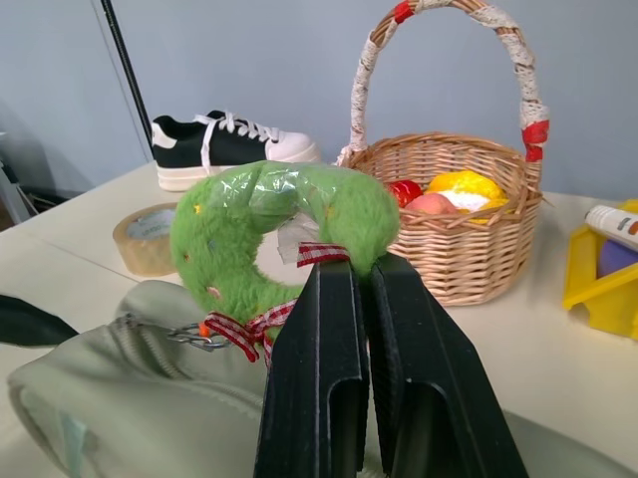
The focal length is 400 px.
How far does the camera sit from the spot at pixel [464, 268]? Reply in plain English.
The camera sees the spot at pixel [464, 268] at a depth of 13.2 inches.
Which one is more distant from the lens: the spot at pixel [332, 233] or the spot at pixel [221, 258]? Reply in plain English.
When the spot at pixel [332, 233] and the spot at pixel [221, 258] are compared by camera distance, the farther is the spot at pixel [221, 258].
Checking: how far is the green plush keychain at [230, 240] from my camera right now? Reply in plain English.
The green plush keychain at [230, 240] is at a depth of 4.6 inches.
